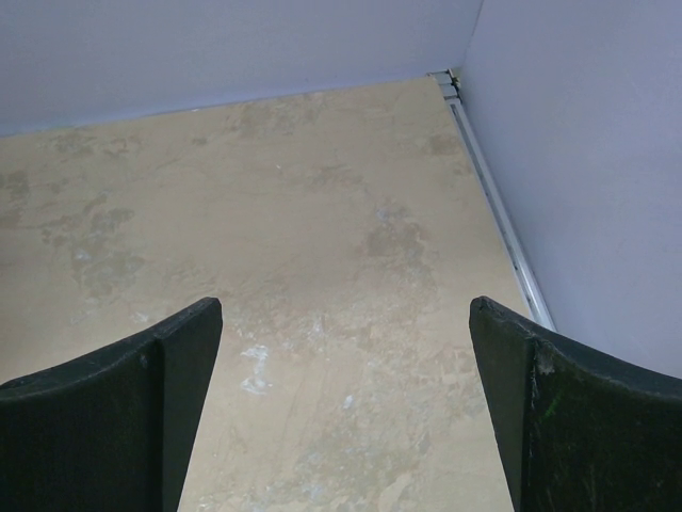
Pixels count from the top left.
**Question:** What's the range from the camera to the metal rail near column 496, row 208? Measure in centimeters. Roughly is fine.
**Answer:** 61 cm, roughly.

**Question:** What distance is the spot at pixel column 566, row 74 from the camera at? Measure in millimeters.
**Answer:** It's 462 mm away.

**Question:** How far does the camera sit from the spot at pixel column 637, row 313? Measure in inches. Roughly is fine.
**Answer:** Depth: 16 in.

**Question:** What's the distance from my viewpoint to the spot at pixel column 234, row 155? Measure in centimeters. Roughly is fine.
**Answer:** Around 64 cm.

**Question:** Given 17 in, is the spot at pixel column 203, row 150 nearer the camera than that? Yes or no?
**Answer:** No.

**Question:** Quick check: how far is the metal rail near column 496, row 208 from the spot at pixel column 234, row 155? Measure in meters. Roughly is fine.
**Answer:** Estimated: 0.40 m.

